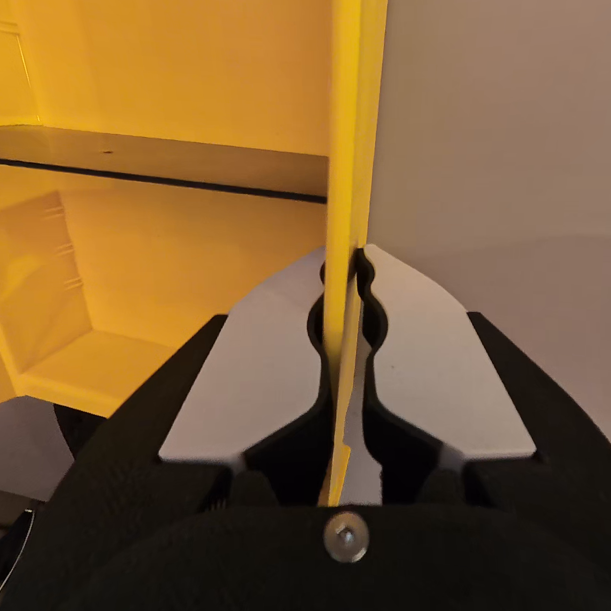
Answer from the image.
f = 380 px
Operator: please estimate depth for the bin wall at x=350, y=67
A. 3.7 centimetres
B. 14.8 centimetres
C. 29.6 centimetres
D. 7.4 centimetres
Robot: D
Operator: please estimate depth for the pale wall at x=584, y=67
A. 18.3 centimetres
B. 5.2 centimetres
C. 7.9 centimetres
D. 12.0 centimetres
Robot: D
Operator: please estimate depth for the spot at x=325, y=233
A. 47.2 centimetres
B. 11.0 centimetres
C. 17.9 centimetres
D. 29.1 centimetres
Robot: C
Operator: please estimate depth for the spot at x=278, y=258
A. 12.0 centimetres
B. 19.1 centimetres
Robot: B
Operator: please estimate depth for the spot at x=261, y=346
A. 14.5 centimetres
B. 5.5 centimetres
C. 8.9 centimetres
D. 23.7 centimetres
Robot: C
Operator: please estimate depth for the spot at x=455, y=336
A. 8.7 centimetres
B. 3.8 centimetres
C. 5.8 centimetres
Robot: A
